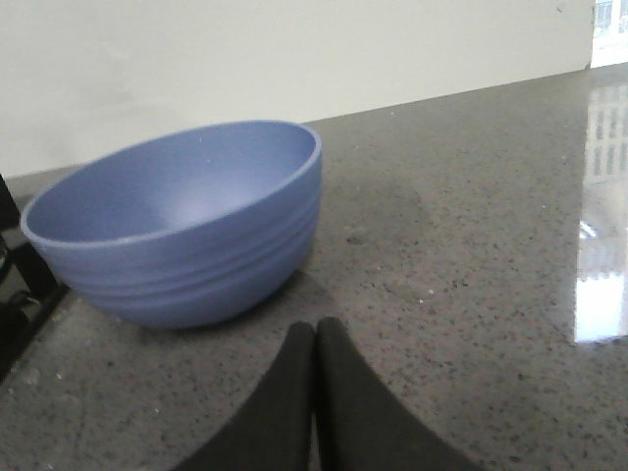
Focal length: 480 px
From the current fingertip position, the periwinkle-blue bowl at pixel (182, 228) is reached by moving 51 millimetres to the left, 6 millimetres up and 71 millimetres forward.
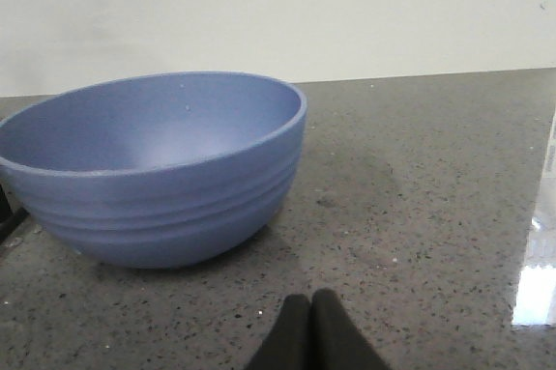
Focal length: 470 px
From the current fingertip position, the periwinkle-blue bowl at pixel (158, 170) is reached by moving 56 millimetres to the left, 20 millimetres up and 68 millimetres forward.
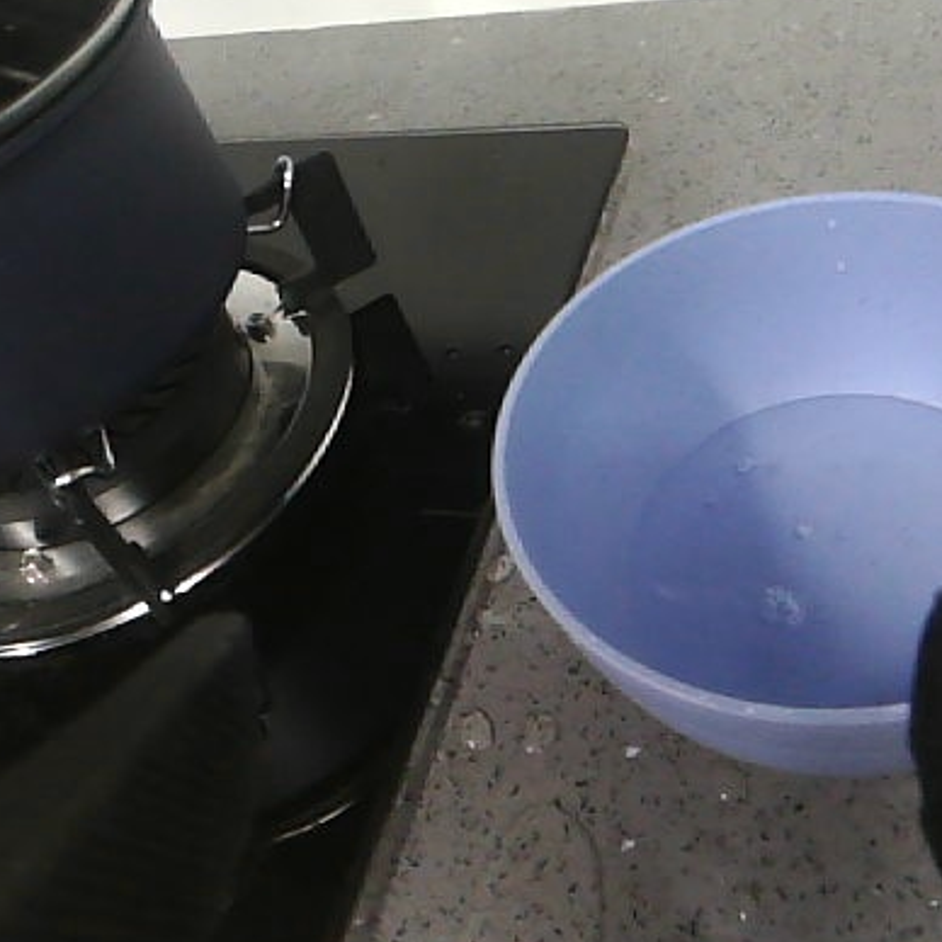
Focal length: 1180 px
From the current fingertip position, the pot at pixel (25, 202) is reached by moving 129 millimetres to the left, 9 millimetres up and 174 millimetres forward.
